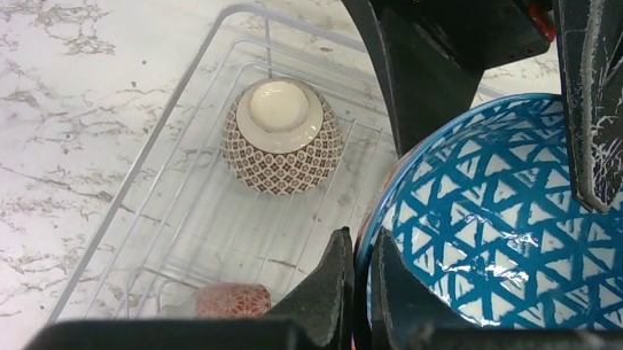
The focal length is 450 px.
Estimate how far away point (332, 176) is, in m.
0.453
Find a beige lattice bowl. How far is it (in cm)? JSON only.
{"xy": [280, 141], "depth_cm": 37.9}
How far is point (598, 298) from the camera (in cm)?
17.2
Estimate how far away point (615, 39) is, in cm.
13.1
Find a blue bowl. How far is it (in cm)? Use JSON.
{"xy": [484, 218], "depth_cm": 18.2}
